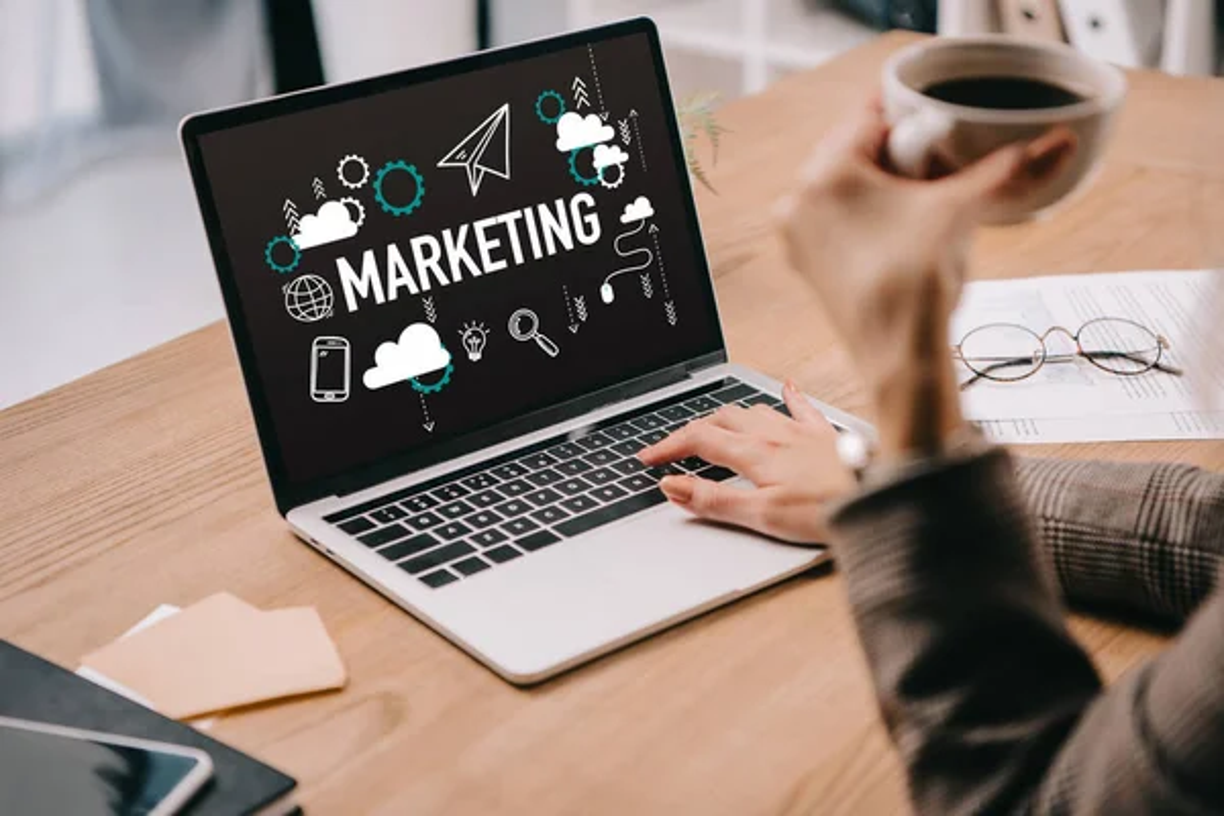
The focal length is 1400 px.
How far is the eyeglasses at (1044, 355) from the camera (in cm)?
118.0
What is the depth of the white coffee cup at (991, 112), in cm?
71.8
